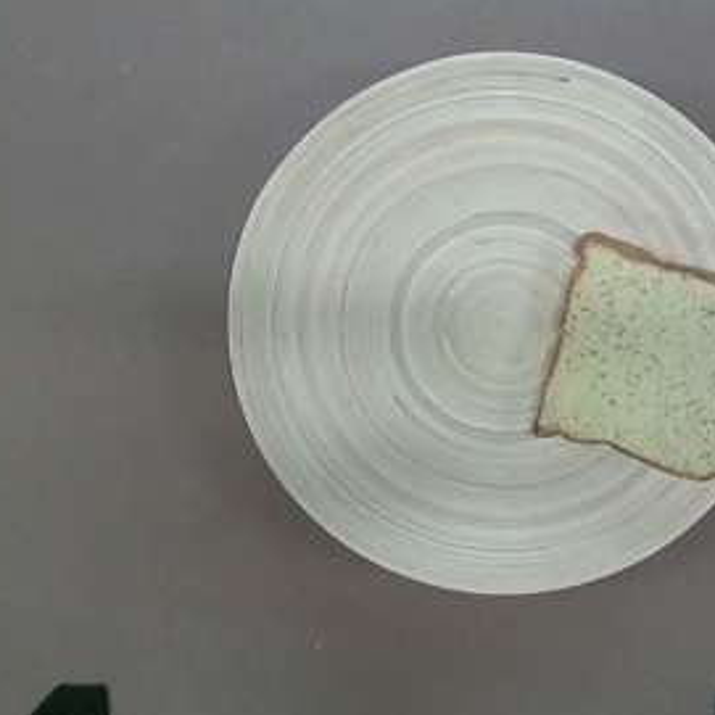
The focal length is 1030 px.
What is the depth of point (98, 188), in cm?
57.5
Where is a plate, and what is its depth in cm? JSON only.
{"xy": [407, 244], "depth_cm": 56.3}
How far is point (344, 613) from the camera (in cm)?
63.6
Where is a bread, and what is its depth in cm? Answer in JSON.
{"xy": [682, 370], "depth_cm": 54.3}
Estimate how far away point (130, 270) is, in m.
0.586
